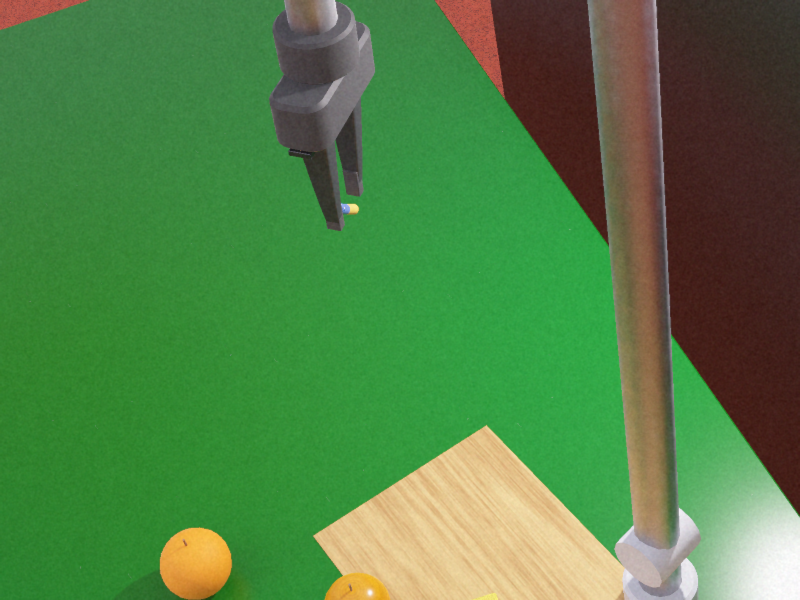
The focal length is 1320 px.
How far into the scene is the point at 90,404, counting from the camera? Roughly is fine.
5 feet
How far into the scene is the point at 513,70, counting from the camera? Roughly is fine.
9 feet
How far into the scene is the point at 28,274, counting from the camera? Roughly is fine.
6 feet
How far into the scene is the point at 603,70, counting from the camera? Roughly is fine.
3 feet
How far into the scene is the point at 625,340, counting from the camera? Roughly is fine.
3 feet
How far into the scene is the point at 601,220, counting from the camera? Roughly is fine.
8 feet
